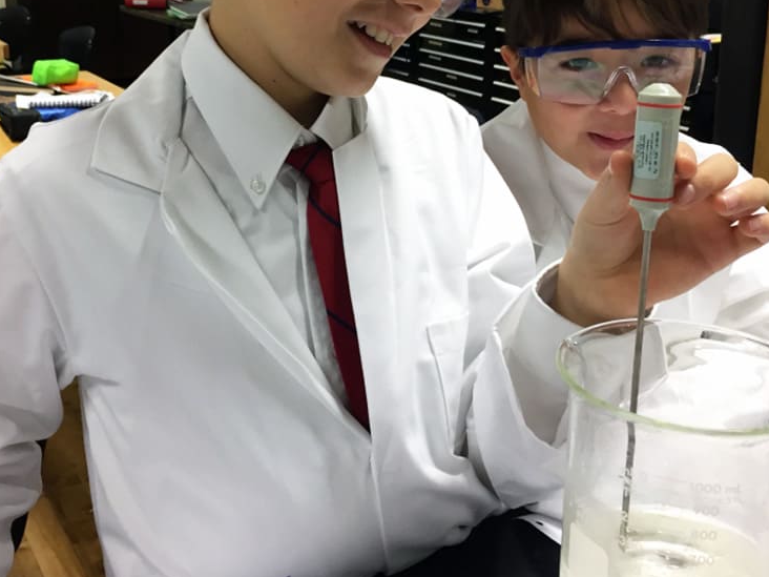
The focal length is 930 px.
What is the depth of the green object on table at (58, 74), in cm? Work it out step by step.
Edges: (31, 74), (79, 70)
Physical size ≈ 19.6 cm
Size in pixels = √((79 − 31)² + (74 − 70)²) = 48 px
Depth = focal length × physical size / size in pixels = 930 × 19.6 / 48 = 379.8 cm
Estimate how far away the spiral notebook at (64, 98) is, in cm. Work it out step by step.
Edges: (14, 102), (112, 98)
Physical size ≈ 34.4 cm
Size in pixels = √((112 − 14)² + (102 − 98)²) = 98 px
Depth = focal length × physical size / size in pixels = 930 × 34.4 / 98 = 326.4 cm
